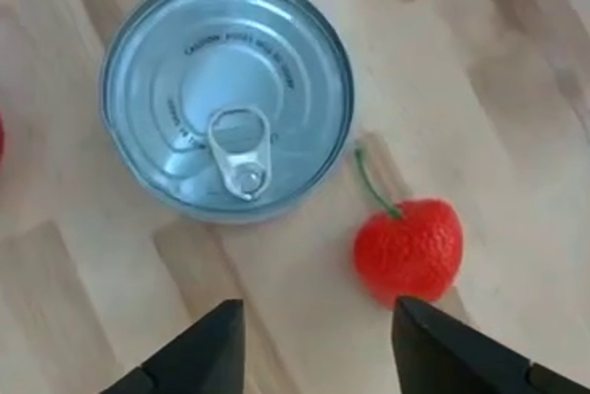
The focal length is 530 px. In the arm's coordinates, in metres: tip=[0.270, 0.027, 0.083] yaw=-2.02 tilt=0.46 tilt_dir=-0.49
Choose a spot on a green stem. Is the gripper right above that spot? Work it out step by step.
Green stem: at (388, 206)
Going straight down, the gripper lands at: (302, 309)
Offset right in the picture ≈ 0.031 m
Offset up in the picture ≈ 0.038 m
Picture right, in the arm's axes = (cos(yaw), sin(yaw)) = (cos(-2.02), sin(-2.02)) = (-0.434, -0.901)
Picture up, in the arm's axes = (-sin(yaw), cos(yaw)) = (0.901, -0.434)
Move = offset right × picture right + offset up × picture up = 0.031 × (-0.434, -0.901) + 0.038 × (0.901, -0.434) = (0.021, -0.044) m
New position = tip + move = (0.270, 0.027) + (0.021, -0.044) = (0.291, -0.017) m
Distance to move = √(0.021² + (-0.044)²) = 0.049 m
Lined up (within 0.02 m)? 0.049 ≥ 0.02, so no
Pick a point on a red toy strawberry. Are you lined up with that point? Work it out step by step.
Red toy strawberry: at (409, 240)
Going straight down, the gripper lands at: (302, 309)
Offset right in the picture ≈ 0.035 m
Offset up in the picture ≈ 0.025 m
Picture right, in the arm's axes = (cos(yaw), sin(yaw)) = (cos(-2.02), sin(-2.02)) = (-0.434, -0.901)
Picture up, in the arm's axes = (-sin(yaw), cos(yaw)) = (0.901, -0.434)
Move = offset right × picture right + offset up × picture up = 0.035 × (-0.434, -0.901) + 0.025 × (0.901, -0.434) = (0.007, -0.042) m
New position = tip + move = (0.270, 0.027) + (0.007, -0.042) = (0.277, -0.015) m
Distance to move = √(0.007² + (-0.042)²) = 0.043 m
Lined up (within 0.02 m)? 0.043 ≥ 0.02, so no
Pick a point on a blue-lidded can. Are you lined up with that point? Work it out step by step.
Blue-lidded can: at (227, 79)
Going straight down, the gripper lands at: (302, 309)
Offset right in the picture ≈ -0.027 m
Offset up in the picture ≈ 0.079 m
Picture right, in the arm's axes = (cos(yaw), sin(yaw)) = (cos(-2.02), sin(-2.02)) = (-0.434, -0.901)
Picture up, in the arm's axes = (-sin(yaw), cos(yaw)) = (0.901, -0.434)
Move = offset right × picture right + offset up × picture up = -0.027 × (-0.434, -0.901) + 0.079 × (0.901, -0.434) = (0.083, -0.010) m
New position = tip + move = (0.270, 0.027) + (0.083, -0.010) = (0.353, 0.017) m
Distance to move = √(0.083² + (-0.010)²) = 0.084 m
Lined up (within 0.02 m)? 0.084 ≥ 0.02, so no
